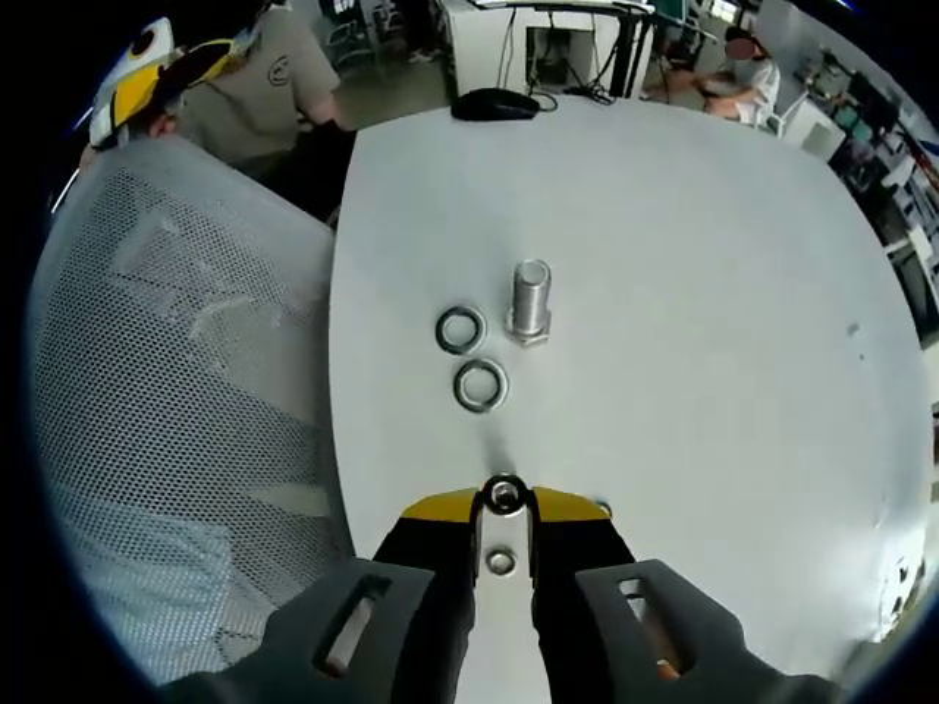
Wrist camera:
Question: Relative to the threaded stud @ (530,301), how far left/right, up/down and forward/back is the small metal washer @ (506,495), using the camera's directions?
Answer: 0.014 m to the left, then 0.085 m down, then 0.048 m back

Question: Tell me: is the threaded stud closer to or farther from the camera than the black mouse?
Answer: closer

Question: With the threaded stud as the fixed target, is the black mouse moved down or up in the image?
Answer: down

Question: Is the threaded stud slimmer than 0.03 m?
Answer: yes

